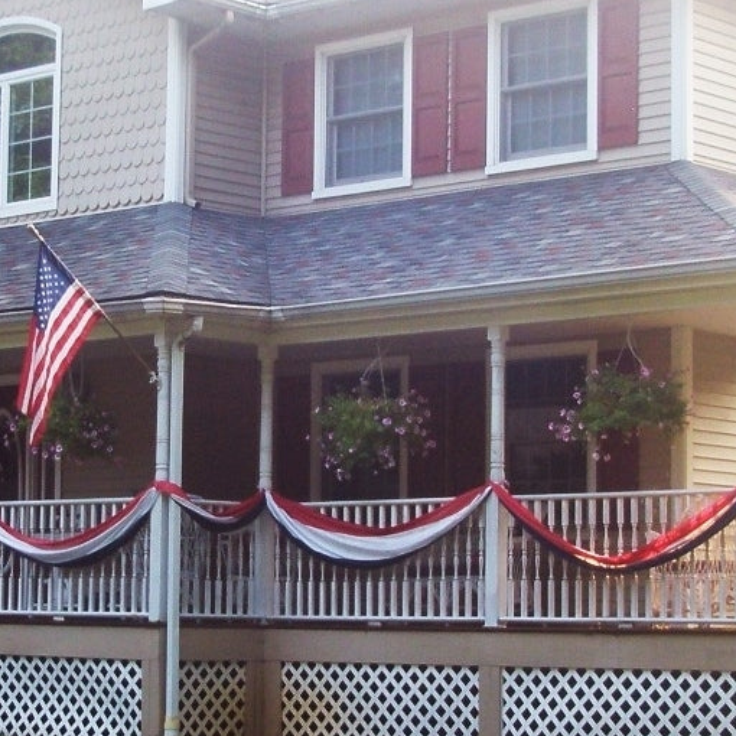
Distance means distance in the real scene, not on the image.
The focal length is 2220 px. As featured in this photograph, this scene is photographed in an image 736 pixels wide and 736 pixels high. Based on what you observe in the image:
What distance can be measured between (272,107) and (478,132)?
7.84ft

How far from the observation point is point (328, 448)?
18.6m

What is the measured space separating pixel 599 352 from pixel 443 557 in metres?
2.96

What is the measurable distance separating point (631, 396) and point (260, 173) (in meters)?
5.53

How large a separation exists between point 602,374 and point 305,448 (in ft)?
14.4

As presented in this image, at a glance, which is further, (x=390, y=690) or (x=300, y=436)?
(x=300, y=436)

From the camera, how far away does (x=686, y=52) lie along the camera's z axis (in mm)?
18262

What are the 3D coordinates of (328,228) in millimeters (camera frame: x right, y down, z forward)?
(-352, -1234, 19720)

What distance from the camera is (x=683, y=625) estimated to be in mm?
15620

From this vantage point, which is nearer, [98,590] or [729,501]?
[729,501]

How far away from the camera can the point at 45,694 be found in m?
18.5

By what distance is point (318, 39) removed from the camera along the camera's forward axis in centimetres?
2055

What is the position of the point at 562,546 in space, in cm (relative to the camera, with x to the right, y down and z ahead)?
(139, 128, 1596)

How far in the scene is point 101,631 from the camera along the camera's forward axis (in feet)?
59.4

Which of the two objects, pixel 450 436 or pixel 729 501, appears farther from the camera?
pixel 450 436

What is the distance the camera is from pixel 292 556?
18298 mm

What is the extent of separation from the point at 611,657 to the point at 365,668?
235cm

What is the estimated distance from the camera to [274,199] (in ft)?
68.0

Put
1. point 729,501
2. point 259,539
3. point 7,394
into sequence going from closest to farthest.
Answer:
point 729,501, point 259,539, point 7,394

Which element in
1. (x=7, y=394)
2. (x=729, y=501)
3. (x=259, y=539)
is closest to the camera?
(x=729, y=501)

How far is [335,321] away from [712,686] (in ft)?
14.1

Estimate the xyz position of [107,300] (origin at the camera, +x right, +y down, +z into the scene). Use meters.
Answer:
(-2.07, -0.53, 17.63)

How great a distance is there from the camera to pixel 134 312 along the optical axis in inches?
691
